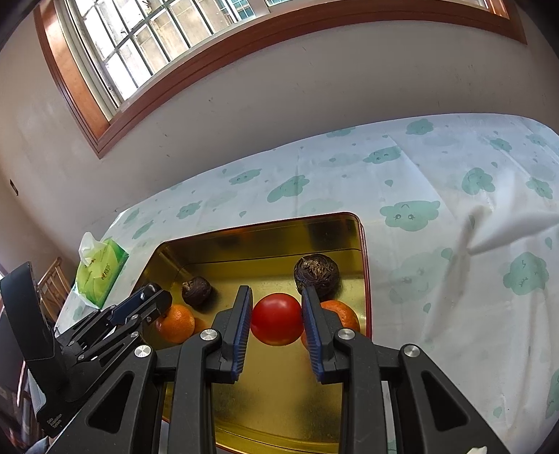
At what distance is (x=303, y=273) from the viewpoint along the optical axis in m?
0.176

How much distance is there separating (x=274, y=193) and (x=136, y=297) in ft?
0.757

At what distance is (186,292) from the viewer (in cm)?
21.4

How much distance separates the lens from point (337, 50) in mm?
365

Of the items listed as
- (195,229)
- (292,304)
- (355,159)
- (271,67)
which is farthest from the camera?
(271,67)

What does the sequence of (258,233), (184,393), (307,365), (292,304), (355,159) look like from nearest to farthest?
(184,393)
(292,304)
(307,365)
(258,233)
(355,159)

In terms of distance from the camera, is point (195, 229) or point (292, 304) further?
point (195, 229)

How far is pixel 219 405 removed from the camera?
0.134 meters

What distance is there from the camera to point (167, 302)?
18.4 cm

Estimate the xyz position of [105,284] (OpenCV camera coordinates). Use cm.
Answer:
(-32.5, 10.3, 31.2)

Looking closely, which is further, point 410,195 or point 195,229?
point 195,229

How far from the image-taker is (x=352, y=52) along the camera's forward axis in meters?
0.359

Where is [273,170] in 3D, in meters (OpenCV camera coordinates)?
(-0.010, -0.098, 0.378)

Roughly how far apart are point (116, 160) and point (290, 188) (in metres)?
0.757

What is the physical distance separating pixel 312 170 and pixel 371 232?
6.24 inches

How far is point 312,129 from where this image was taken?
20.22 inches

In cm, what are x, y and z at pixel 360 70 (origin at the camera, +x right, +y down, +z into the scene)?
(18.2, -35.6, 38.6)

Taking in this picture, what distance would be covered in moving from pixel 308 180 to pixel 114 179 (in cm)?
84.9

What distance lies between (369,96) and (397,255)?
42.7 centimetres

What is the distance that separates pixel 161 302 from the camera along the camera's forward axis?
0.177 meters

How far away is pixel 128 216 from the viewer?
56.4cm

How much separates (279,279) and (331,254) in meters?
0.055
